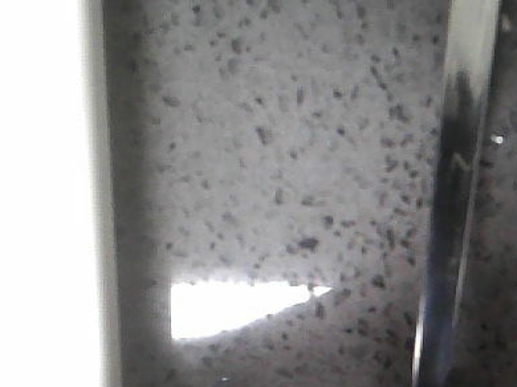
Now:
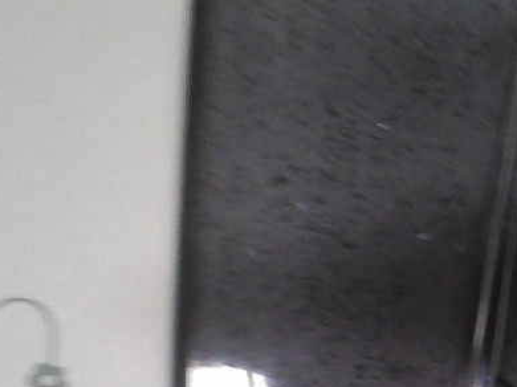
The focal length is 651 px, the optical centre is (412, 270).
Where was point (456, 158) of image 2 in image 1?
out of view
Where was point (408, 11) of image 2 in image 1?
out of view
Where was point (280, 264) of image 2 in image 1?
out of view
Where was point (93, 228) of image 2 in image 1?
out of view
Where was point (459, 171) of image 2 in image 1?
out of view
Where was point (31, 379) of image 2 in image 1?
out of view
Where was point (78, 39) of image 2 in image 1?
out of view
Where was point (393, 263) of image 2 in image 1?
out of view
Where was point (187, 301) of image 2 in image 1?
out of view
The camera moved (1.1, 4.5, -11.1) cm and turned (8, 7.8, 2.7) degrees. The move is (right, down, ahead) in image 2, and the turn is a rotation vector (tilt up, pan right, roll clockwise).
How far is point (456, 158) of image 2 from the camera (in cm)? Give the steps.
In image 1: out of view, so can't triangulate
Depth by eye ≈ 23.7 cm
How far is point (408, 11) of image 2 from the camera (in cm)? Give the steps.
In image 1: out of view, so can't triangulate
Depth by eye ≈ 23.3 cm
